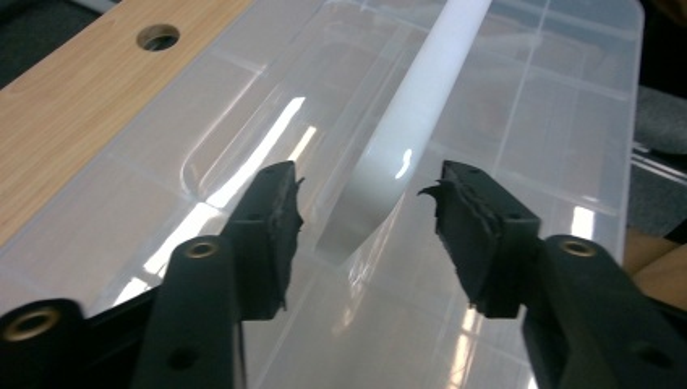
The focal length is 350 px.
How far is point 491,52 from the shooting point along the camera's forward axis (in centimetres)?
42.5

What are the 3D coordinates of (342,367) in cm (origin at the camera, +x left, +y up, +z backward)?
(0.1, -12.7, -25.8)

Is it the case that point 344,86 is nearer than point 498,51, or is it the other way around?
point 344,86

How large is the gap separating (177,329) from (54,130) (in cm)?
39.8

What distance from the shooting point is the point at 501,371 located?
0.863ft

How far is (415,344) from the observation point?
26.9 centimetres

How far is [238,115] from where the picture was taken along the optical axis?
366 mm

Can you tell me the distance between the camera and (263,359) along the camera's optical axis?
0.848ft

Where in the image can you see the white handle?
(405, 138)

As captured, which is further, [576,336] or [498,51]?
[498,51]

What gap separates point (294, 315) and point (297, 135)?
17.5 centimetres

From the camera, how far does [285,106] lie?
375mm

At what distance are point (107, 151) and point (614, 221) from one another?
1.597 feet

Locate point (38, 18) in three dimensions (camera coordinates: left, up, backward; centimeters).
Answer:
(118.4, 68.4, -135.7)

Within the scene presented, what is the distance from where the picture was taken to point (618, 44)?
0.446 metres

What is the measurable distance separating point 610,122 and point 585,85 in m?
0.056

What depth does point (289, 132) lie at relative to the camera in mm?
358

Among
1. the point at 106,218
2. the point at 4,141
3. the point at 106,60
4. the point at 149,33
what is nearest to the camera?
the point at 106,218
